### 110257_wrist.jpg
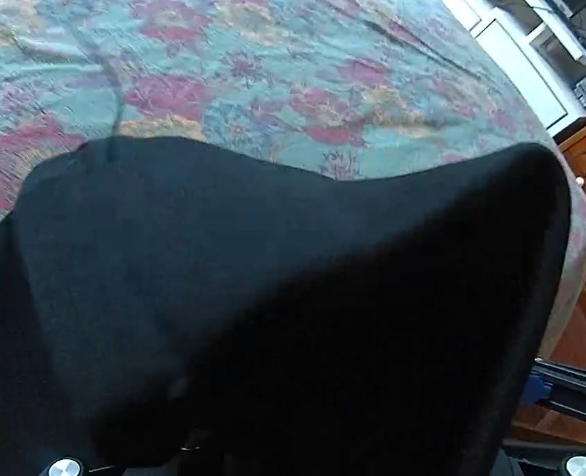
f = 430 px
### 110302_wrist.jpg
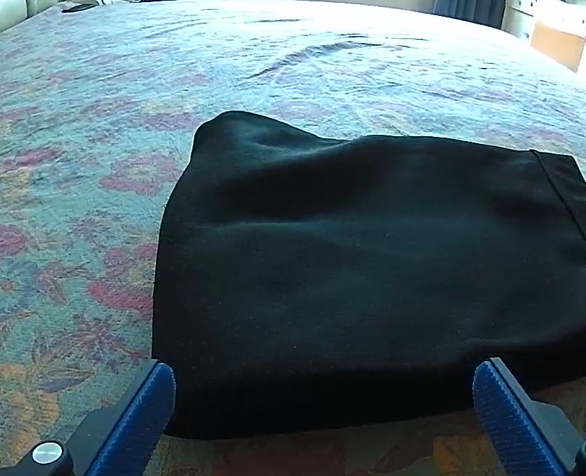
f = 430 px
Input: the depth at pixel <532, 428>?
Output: 0.07 metres
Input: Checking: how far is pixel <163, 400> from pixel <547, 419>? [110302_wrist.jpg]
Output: 0.10 metres
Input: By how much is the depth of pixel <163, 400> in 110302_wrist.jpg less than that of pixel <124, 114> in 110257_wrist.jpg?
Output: 0.15 metres
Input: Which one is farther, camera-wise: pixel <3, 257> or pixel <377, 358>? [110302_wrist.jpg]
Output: Pixel <3, 257>
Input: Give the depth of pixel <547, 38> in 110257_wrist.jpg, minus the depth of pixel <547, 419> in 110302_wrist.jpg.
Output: 1.20 metres
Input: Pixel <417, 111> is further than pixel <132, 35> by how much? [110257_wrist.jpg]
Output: 0.14 metres
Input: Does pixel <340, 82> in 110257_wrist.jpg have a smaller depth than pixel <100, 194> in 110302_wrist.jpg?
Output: No
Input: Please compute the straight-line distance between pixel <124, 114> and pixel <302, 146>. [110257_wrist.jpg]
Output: 0.13 metres
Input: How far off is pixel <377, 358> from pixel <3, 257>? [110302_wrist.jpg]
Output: 0.25 metres
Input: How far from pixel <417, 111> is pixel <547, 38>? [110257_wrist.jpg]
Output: 1.34 metres
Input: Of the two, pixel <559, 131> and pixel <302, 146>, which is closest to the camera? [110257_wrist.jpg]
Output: Pixel <302, 146>
